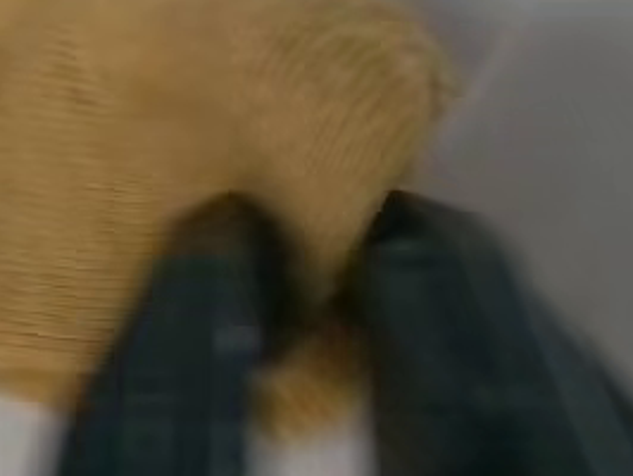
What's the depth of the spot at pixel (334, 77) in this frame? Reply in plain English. I'd estimate 9.0 centimeters.
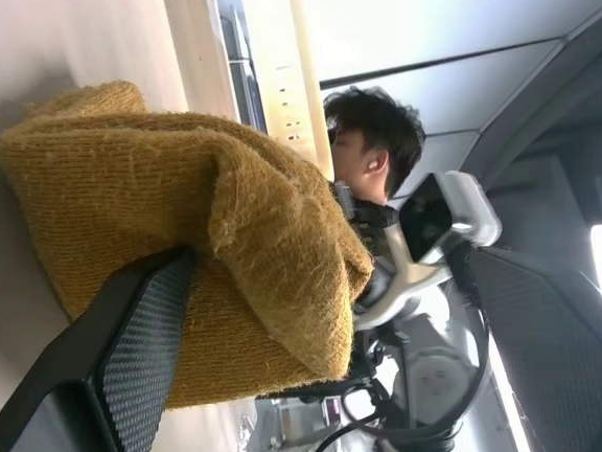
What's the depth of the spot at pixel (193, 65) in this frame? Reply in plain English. I'd estimate 35.5 centimeters.
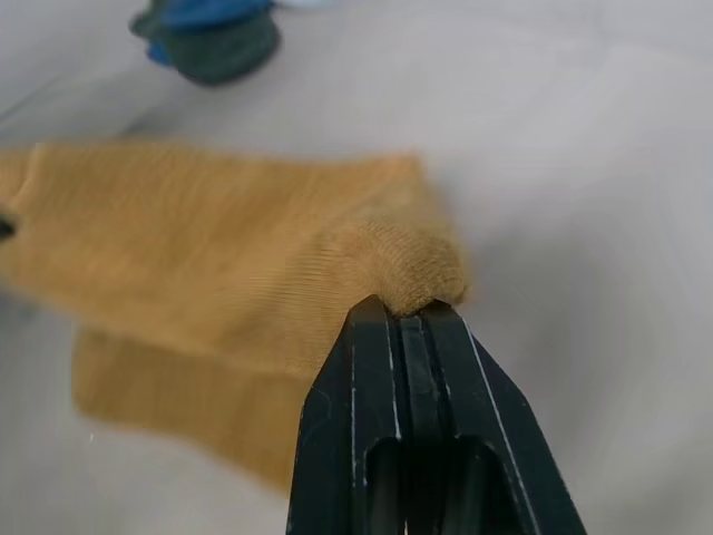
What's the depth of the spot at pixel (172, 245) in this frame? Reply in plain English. I'd estimate 14.1 centimeters.
